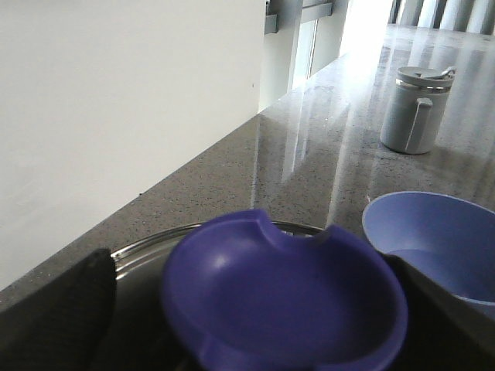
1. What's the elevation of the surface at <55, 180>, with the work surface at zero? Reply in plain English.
It's 0.076 m up.
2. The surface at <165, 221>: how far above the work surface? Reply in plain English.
It's 0.000 m up.
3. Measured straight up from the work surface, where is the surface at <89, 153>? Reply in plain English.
Its height is 0.085 m.
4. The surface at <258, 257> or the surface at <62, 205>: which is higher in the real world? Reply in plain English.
It's the surface at <258, 257>.
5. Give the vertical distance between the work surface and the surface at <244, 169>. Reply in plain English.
Its height is 0.000 m.
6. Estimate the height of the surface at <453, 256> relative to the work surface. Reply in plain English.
Its height is 0.017 m.
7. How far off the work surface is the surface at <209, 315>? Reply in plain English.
Its height is 0.185 m.
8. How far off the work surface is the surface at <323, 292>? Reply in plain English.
It's 0.183 m up.
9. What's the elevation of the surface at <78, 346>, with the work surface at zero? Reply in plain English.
It's 0.179 m up.
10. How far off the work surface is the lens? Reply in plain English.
The camera is at 0.261 m.
